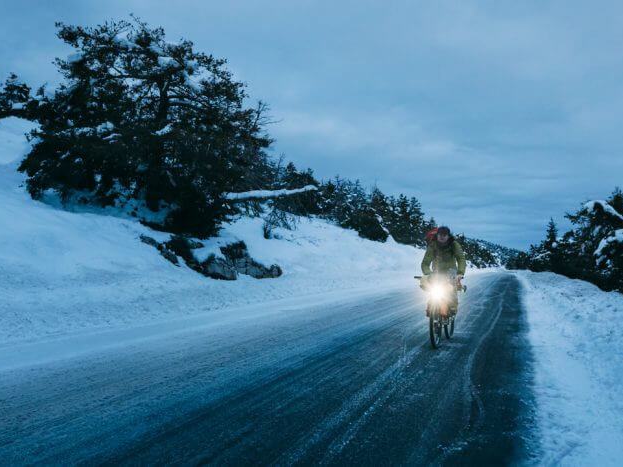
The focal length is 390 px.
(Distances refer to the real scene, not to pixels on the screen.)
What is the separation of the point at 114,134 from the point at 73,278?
8081 millimetres

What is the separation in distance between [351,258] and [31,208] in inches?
1006

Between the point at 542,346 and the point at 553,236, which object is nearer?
the point at 542,346

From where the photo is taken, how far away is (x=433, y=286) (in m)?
8.00

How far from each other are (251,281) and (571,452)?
1492cm

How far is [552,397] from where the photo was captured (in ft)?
15.0

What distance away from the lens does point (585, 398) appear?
178 inches

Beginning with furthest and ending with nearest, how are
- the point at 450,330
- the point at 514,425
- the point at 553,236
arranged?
the point at 553,236
the point at 450,330
the point at 514,425

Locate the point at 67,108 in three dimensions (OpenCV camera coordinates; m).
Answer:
(-11.29, -5.79, 18.66)

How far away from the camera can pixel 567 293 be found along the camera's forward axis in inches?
665

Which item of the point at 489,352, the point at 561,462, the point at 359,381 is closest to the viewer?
the point at 561,462

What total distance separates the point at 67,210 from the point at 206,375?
15043 millimetres

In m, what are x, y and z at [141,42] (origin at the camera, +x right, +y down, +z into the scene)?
(-7.70, -8.66, 18.15)

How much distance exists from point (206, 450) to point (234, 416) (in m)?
0.70

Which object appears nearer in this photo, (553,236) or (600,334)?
(600,334)

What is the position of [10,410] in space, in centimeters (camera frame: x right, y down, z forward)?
(-309, 182, 416)

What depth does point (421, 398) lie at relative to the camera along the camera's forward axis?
179 inches

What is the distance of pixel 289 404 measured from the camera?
4263 mm

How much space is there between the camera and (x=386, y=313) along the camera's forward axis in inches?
443

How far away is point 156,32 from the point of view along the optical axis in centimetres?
1827

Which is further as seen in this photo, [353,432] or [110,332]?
[110,332]

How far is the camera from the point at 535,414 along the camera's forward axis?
13.4 feet

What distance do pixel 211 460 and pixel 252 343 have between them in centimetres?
408
